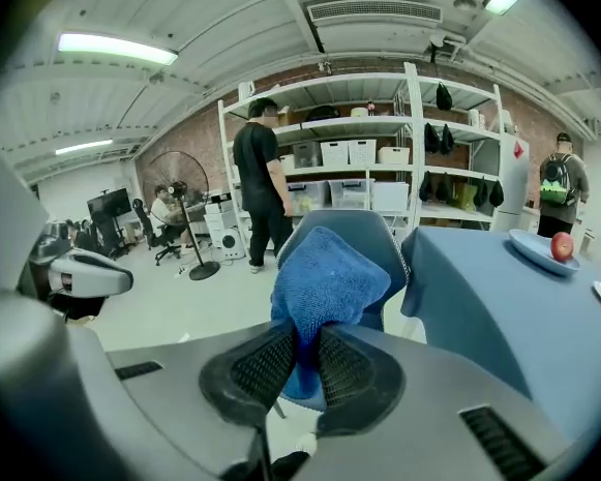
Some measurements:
The distance of the chair seen at (x=356, y=237) from point (x=334, y=183) is about 1.027 meters.
The nearer to the camera, of point (x=385, y=226) and point (x=354, y=297), is point (x=354, y=297).
Comparing point (x=393, y=251) and point (x=357, y=258), the more distant object is point (x=393, y=251).
The range from the camera to the chair seen at (x=356, y=237) is 0.501 meters.
